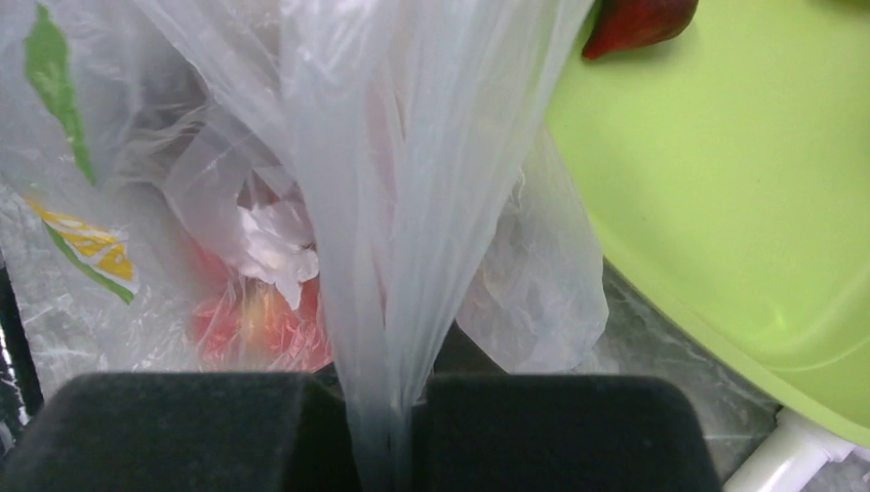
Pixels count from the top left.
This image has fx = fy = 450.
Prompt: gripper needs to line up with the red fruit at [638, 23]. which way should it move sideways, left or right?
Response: right

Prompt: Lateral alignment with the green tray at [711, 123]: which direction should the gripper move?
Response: right

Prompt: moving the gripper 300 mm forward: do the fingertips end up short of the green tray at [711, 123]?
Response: Nope

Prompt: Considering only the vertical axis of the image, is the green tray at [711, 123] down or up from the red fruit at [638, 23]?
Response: down

